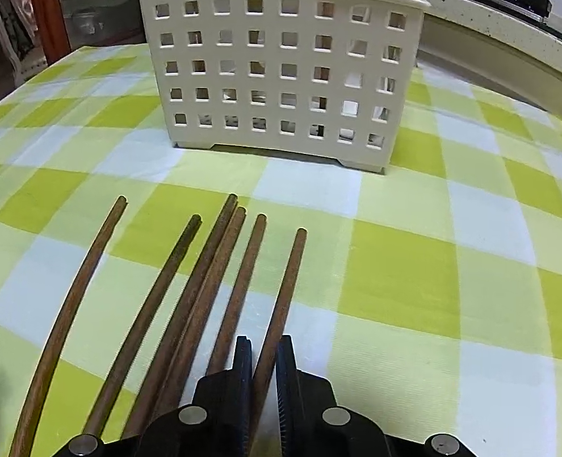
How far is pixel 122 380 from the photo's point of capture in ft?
0.39

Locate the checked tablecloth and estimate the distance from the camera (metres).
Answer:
(457,285), 0.154 metres

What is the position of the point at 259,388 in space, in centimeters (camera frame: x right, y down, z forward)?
(-0.8, 5.9, 11.9)

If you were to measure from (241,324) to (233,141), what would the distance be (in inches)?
4.77

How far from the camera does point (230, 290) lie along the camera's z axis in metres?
0.15

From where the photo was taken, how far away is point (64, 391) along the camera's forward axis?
0.11m

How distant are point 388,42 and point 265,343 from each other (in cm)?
14.9

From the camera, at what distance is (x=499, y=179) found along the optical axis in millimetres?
218

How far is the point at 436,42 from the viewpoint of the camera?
43.6 centimetres

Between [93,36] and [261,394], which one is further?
[93,36]

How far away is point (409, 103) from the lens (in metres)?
0.29

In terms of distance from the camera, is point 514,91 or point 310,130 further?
point 514,91

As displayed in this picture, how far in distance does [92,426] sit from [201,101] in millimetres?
178

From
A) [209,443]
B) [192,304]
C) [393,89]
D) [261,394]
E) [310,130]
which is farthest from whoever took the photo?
[310,130]

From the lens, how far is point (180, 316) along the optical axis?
13.6cm

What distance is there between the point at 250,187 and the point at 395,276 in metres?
0.09

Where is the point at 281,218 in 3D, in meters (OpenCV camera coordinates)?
(0.000, -0.005, 0.181)

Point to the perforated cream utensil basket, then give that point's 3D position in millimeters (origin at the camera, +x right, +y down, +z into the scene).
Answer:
[259,41], at (-10, -97, 163)

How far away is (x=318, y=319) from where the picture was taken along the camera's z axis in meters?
0.14
